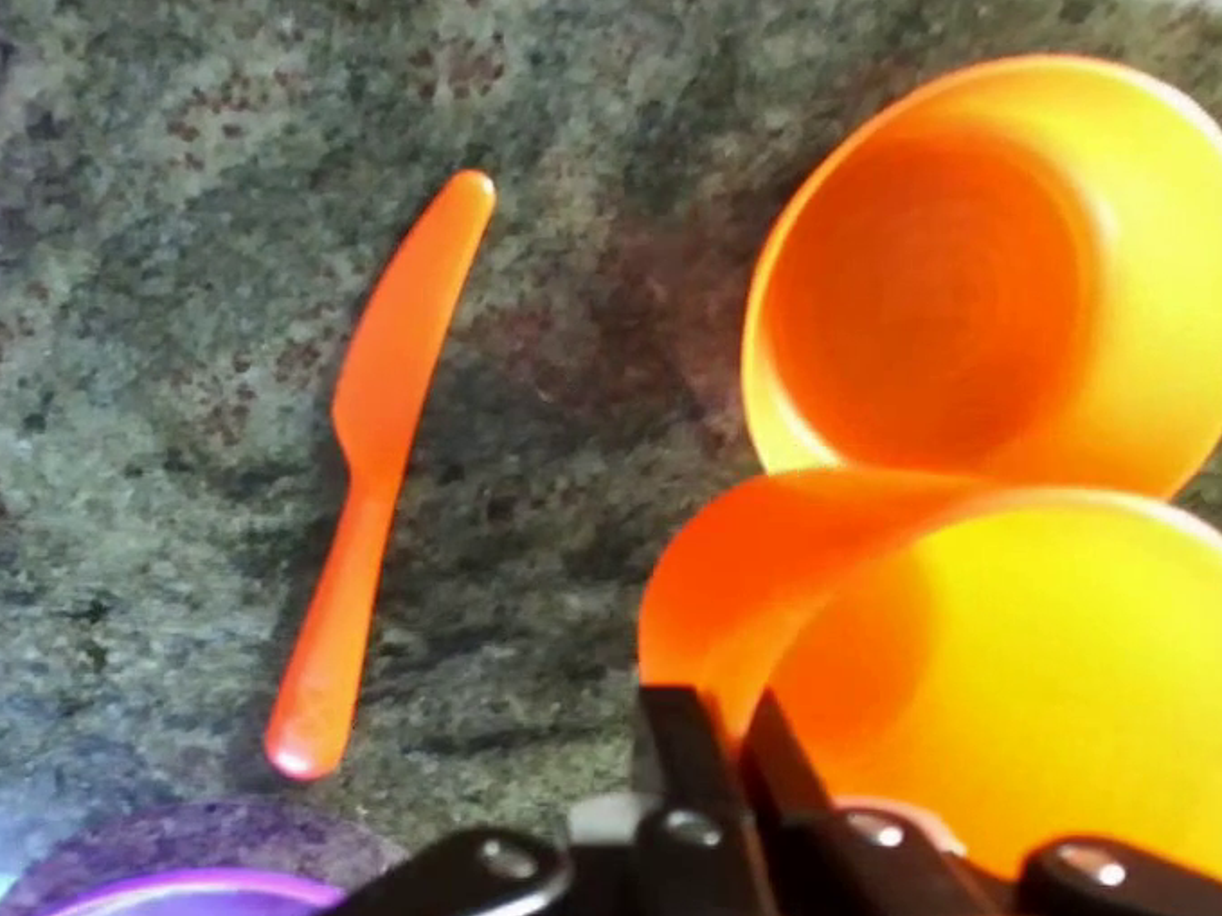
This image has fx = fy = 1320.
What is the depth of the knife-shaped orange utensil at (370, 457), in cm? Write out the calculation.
Actual span: about 16.7 cm
Endpoints: (284, 773), (446, 183)
Apparent span = sqrt((446 - 284)^2 + (773 - 183)^2) = 612 px
Depth = focal length * actual span / apparent span = 1320 * 16.7 / 612 = 36.0 cm
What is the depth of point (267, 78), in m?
0.315
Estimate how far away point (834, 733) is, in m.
0.250
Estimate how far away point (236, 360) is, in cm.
34.1
